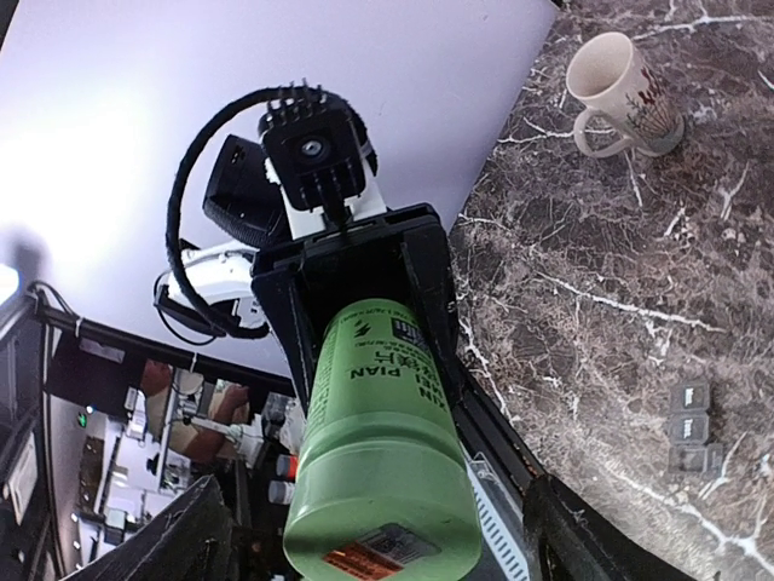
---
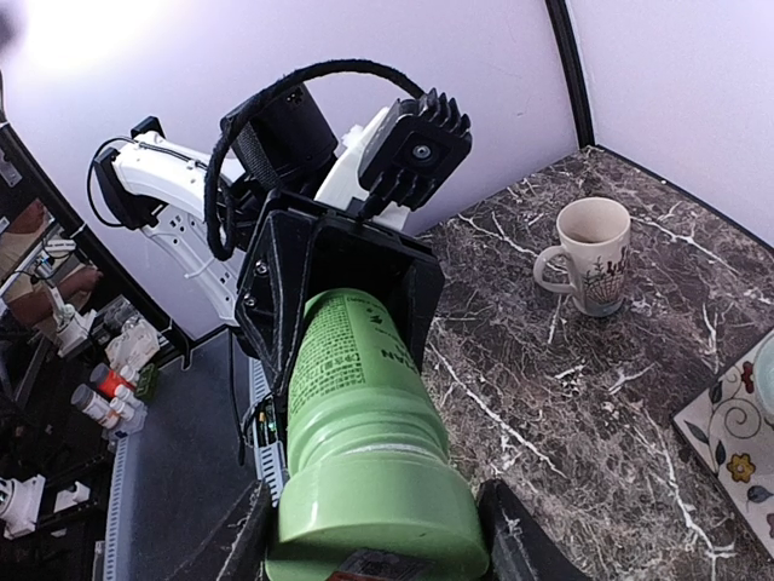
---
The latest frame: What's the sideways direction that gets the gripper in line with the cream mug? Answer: right
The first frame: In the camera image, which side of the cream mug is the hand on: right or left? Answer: left
